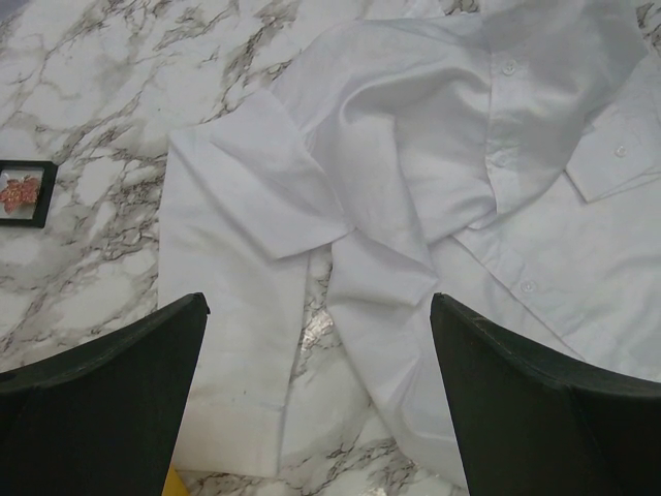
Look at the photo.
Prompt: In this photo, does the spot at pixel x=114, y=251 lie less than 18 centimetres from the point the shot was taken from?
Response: No

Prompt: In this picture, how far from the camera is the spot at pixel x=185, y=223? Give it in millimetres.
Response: Approximately 385 millimetres

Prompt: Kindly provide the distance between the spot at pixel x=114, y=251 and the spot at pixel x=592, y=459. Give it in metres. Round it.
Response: Approximately 0.42 metres

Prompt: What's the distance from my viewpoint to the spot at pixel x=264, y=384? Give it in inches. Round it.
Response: Approximately 14 inches

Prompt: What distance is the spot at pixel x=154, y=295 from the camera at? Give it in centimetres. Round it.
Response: Approximately 38 centimetres

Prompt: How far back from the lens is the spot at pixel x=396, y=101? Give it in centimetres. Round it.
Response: Approximately 33 centimetres

